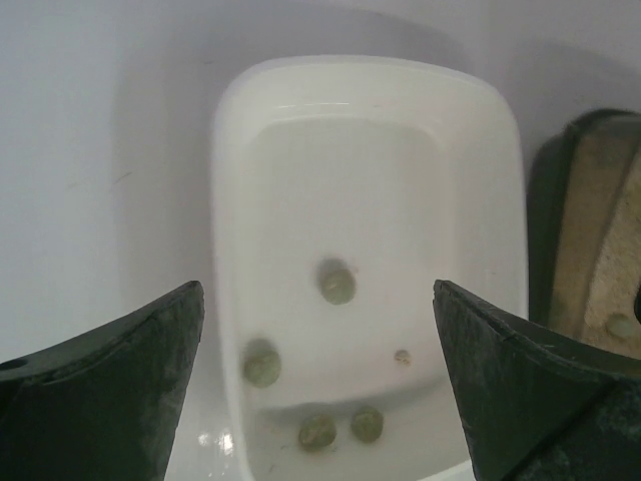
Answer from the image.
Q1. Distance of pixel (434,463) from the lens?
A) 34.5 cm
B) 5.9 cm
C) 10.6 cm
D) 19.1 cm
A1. A

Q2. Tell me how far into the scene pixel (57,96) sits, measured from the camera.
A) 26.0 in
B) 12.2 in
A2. B

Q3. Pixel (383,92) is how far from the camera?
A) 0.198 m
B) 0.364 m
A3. B

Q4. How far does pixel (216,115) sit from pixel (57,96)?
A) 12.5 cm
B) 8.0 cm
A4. A

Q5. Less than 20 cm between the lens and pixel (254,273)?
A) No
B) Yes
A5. A

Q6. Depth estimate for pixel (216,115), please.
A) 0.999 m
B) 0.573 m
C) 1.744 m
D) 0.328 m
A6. D

